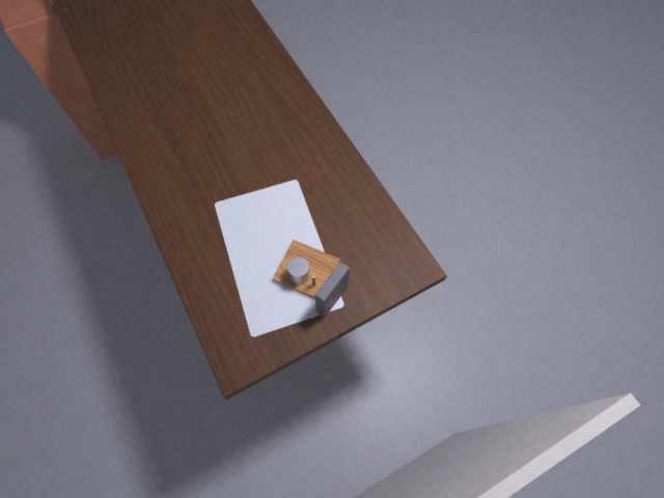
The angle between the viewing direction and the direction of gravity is 25°.
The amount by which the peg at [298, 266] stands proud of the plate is 5.0 centimetres.
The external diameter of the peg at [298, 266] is 4.6 centimetres.
